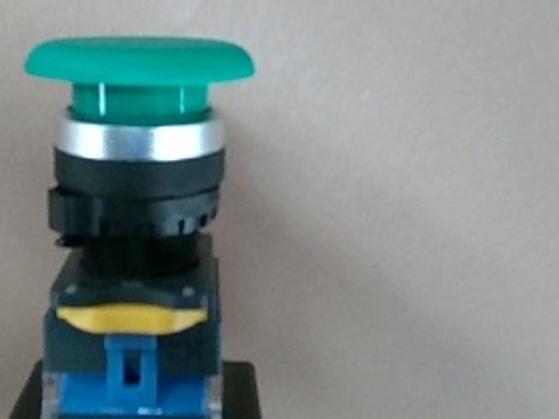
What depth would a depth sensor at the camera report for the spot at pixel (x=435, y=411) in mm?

About 282 mm.

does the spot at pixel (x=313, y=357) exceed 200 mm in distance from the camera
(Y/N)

Y

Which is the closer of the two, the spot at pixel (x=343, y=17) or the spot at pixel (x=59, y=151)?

The spot at pixel (x=59, y=151) is in front.

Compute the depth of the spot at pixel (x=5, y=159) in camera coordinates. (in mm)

It's roughly 255 mm from the lens.

